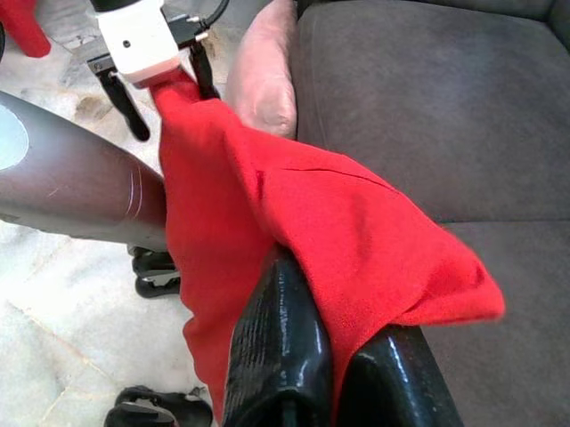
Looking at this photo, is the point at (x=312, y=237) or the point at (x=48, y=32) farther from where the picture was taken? Of the point at (x=312, y=237) and the point at (x=48, y=32), the one farther from the camera is the point at (x=48, y=32).
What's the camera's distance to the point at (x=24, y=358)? The range from the camera to the point at (x=24, y=358) is 28.8 inches.
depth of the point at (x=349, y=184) In this image, the depth of the point at (x=349, y=184) is roughly 3.5 inches.
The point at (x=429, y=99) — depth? The range from the camera to the point at (x=429, y=99) is 22.3 inches.
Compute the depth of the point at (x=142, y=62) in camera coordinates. From the viewpoint of this photo, the point at (x=142, y=62) is 10.0 inches away.
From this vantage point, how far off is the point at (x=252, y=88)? The camera is separated from the point at (x=252, y=88) by 29.8 inches.
